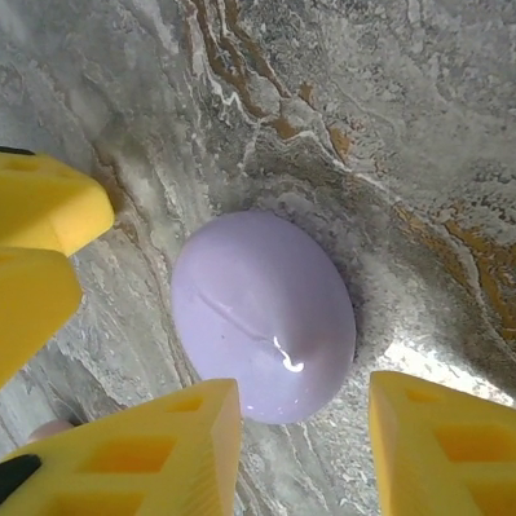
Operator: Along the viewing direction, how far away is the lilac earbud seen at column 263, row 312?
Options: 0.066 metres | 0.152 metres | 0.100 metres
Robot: 0.100 metres
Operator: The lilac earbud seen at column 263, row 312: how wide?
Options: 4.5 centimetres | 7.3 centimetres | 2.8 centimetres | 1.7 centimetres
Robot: 4.5 centimetres
